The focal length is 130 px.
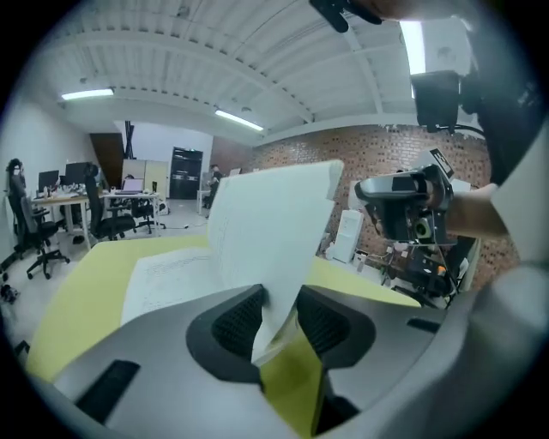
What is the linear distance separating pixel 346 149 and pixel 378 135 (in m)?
0.654

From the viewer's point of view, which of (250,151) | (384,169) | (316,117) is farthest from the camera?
(250,151)

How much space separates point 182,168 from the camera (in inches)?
256.66

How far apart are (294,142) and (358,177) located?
182.4 centimetres

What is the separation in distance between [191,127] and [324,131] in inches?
133.56

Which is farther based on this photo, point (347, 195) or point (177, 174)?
point (177, 174)

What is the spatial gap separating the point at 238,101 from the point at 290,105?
118.9 cm

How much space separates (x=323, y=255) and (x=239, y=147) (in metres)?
5.151

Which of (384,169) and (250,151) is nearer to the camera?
(384,169)

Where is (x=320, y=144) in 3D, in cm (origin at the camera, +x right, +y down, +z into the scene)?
(94.4, -164.5, 249.5)

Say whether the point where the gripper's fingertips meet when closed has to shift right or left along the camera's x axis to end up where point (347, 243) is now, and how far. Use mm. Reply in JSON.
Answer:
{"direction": "right", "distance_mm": 1159}

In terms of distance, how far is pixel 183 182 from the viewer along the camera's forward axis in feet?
22.247

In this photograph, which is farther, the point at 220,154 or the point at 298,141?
the point at 220,154

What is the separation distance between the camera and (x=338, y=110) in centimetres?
210.3

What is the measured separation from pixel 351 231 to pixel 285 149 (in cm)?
264.3

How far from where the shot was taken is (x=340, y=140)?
7.086 ft

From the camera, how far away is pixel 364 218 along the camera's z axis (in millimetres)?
2002

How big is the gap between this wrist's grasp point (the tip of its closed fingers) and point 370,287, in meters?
0.270

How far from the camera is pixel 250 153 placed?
4.308 meters

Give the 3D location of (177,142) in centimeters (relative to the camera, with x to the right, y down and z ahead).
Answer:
(-580.7, -453.6, 578.9)

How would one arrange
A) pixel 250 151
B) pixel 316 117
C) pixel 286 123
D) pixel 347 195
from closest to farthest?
pixel 347 195 → pixel 316 117 → pixel 286 123 → pixel 250 151

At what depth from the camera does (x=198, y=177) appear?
24.008 ft

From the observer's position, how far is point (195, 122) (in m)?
2.603

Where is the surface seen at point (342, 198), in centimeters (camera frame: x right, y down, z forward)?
(123.7, -41.0, 226.3)

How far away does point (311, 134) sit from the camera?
8.564 feet

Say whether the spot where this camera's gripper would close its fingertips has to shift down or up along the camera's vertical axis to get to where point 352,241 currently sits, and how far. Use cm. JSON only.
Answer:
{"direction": "down", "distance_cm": 28.7}

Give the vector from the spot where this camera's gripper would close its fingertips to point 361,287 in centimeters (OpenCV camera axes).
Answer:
(18.7, 10.2, 13.8)
